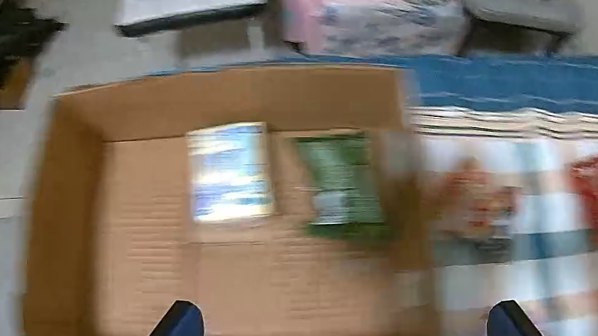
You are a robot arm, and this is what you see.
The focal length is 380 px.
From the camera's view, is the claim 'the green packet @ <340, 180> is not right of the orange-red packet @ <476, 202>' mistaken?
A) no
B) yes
A)
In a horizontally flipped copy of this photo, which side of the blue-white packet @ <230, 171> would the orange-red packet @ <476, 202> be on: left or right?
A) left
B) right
A)
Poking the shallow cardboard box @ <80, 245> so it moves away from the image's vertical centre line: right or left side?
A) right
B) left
A)
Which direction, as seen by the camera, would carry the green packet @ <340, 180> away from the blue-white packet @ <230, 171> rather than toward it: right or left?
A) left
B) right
B)
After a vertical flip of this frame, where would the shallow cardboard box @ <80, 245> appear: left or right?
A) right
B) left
B)
